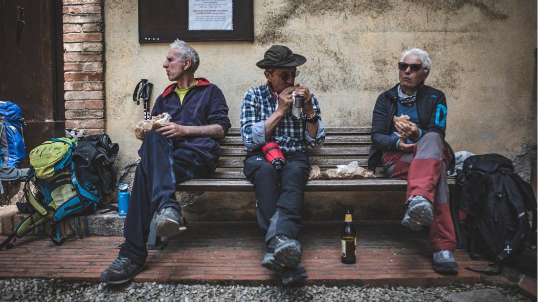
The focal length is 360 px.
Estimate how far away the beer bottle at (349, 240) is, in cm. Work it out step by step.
Edge pixels: (348, 210), (348, 264)
Physical span ≈ 38.6 cm
Span in the image = 264 - 210 = 54 px
Distance = focal length * physical span / span in the image = 360 * 38.6 / 54 = 257.3 cm
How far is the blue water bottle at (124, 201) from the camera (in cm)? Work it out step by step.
Edge pixels: (123, 183), (123, 216)
Physical span ≈ 30.5 cm
Span in the image = 216 - 183 = 33 px
Distance = focal length * physical span / span in the image = 360 * 30.5 / 33 = 332.7 cm
